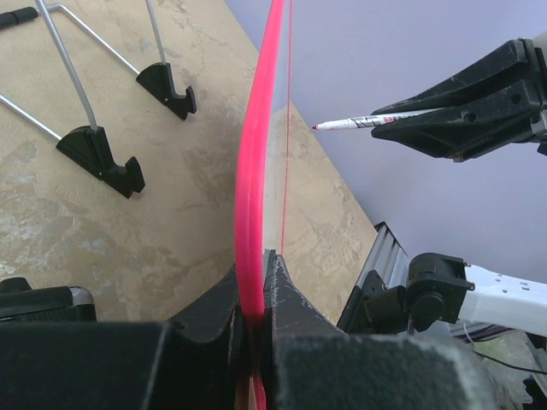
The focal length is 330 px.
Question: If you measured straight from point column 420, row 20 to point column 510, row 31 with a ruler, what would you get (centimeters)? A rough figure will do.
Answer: 14

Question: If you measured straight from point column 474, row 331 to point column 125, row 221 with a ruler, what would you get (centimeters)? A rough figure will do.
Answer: 75

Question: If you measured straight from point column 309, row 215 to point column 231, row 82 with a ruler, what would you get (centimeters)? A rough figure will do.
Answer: 26

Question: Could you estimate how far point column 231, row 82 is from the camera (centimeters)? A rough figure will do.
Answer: 56

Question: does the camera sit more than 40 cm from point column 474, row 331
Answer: yes

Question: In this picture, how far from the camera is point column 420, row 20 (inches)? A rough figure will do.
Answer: 23

